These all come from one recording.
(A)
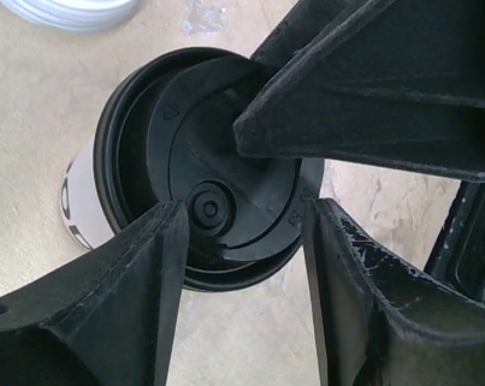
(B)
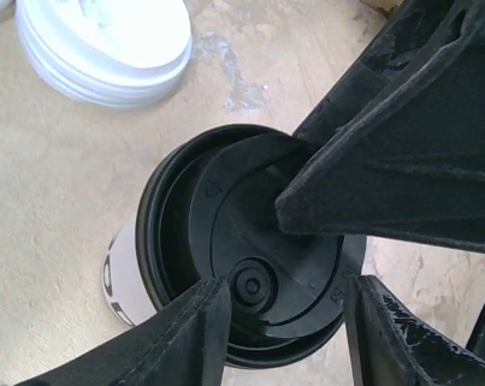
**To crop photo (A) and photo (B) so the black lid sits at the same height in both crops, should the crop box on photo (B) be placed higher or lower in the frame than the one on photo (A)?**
lower

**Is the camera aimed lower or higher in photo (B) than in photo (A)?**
higher

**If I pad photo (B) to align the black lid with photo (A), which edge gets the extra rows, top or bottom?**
bottom

